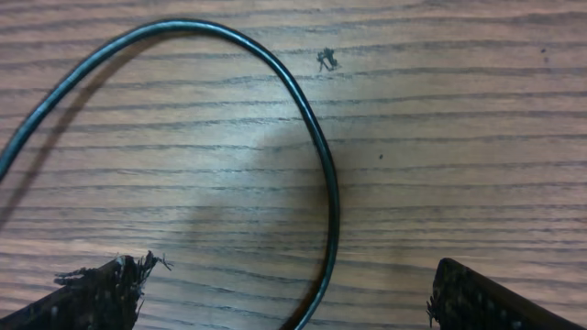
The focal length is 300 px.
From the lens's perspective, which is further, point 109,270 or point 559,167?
point 559,167

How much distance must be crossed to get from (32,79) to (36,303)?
4.47 inches

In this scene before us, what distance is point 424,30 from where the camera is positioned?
0.130 metres

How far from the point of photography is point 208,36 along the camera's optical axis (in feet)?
0.426

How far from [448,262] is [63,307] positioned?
99mm

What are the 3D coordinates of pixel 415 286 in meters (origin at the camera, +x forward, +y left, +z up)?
(0.134, -0.056, -0.056)

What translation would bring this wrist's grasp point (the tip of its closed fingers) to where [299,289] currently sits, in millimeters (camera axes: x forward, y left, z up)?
(39, -4, -22)

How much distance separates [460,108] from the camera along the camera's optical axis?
0.131 metres

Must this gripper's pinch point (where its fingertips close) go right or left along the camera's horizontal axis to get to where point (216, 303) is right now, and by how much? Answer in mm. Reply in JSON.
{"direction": "left", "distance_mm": 33}

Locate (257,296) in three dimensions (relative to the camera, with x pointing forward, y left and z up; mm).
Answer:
(134, 15, -60)

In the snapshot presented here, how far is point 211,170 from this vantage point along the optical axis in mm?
132

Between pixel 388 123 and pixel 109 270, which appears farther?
pixel 388 123

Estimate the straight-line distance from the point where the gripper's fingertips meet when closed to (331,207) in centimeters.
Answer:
4.3

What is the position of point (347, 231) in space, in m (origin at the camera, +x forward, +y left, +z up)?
(0.133, -0.025, -0.030)

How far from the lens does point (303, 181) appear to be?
13.2 cm

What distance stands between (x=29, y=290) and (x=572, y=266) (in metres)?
0.246

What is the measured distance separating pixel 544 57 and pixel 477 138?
0.046 meters

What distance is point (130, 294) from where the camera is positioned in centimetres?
8.8

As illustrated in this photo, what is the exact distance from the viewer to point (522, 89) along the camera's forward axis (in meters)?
0.130

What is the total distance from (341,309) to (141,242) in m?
0.095

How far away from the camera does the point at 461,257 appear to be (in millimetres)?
133

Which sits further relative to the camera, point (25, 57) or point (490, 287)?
point (25, 57)

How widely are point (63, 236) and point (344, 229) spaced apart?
0.127 metres

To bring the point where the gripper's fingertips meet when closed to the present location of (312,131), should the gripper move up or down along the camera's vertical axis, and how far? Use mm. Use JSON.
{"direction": "up", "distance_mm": 49}

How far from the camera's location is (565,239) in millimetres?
133
